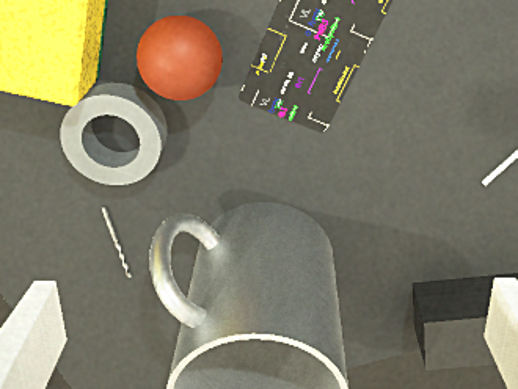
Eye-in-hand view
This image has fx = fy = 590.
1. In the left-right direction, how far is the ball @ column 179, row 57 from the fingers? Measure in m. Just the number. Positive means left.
+0.045
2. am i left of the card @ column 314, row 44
yes
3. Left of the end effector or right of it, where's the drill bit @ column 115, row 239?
left
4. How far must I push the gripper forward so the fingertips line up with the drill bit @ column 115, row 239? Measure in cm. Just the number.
19.5
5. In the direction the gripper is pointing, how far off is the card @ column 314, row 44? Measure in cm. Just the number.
19.2
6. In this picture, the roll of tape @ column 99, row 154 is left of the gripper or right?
left
